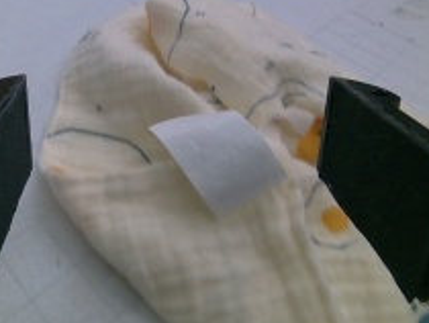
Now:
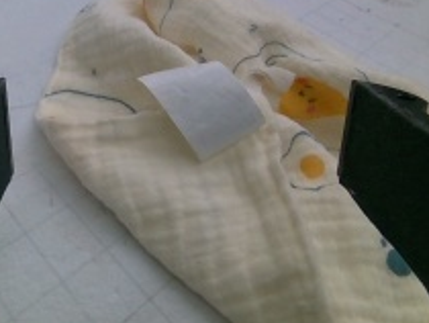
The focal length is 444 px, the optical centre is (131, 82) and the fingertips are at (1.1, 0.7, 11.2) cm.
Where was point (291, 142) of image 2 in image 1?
[311, 191]
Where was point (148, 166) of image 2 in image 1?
[161, 226]
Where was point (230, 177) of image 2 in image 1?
[249, 236]
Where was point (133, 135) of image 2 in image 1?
[145, 190]
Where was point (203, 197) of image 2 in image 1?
[221, 261]
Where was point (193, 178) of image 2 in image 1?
[209, 239]
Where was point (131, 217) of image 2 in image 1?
[145, 285]
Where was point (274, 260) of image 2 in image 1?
out of view
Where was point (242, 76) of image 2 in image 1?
[259, 123]
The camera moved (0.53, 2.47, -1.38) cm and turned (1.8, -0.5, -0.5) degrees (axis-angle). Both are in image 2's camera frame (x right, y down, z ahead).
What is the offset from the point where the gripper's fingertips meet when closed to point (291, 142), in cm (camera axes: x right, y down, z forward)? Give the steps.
Same point in image 1: (311, 191)
Lens distortion: small
With the camera's turn undone = (311, 191) rotated by (-1.8, 0.5, 0.5) degrees = (316, 208)
Parallax in y = 208 - 142 = 66 px
Pixels from centre = 208 - 82 = 126 px
Depth = (focal length × move down - pixels from centre × move ahead) / parallax = (444 × 2.47 - 126 × (-1.38)) / 66 = (1096.68 - (-173.88)) / 66 = 1270.56 / 66 = 19.3 cm
Right of the camera = (x - centre x) × depth / focal length = (291 - 131) × 19.3 / 444 = 7.0 cm
Down from the camera = (y - centre y) × depth / focal length = (142 - 82) × 19.3 / 444 = 2.6 cm
Offset = (right, down, depth) - fingertips = (7.0, 2.6, 19.3) - (1.1, 0.7, 11.2) = (5.9, 1.9, 8.1) cm
Between the fingers? no
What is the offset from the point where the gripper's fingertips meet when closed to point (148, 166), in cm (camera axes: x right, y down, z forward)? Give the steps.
Same point in image 1: (161, 226)
Lens distortion: small
With the camera's turn undone = (161, 226) rotated by (-1.8, 0.5, 0.5) degrees = (164, 242)
Parallax in y = 242 - 166 = 76 px
Pixels from centre = 242 - 82 = 160 px
Depth = (focal length × move down - pixels from centre × move ahead) / parallax = (444 × 2.47 - 160 × (-1.38)) / 76 = (1096.68 - (-220.8)) / 76 = 1317.48 / 76 = 17.3 cm
Right of the camera = (x - centre x) × depth / focal length = (148 - 131) × 17.3 / 444 = 0.7 cm
Down from the camera = (y - centre y) × depth / focal length = (166 - 82) × 17.3 / 444 = 3.3 cm
Offset = (right, down, depth) - fingertips = (0.7, 3.3, 17.3) - (1.1, 0.7, 11.2) = (-0.4, 2.6, 6.1) cm
Between the fingers? no
